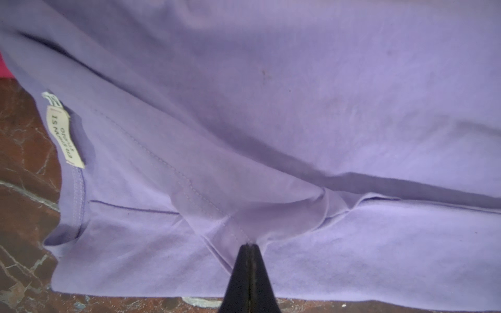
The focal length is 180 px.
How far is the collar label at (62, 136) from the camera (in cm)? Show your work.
Real size ≈ 4.7 cm
Edge pixels: (50, 93), (71, 165)
Apparent size = √((71 - 50)² + (165 - 93)²) = 75 px
Depth = focal length · real size / apparent size = 180 · 4.7 / 75 = 11.3 cm
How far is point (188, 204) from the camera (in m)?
0.121
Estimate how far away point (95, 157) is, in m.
0.125
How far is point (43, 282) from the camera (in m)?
0.163
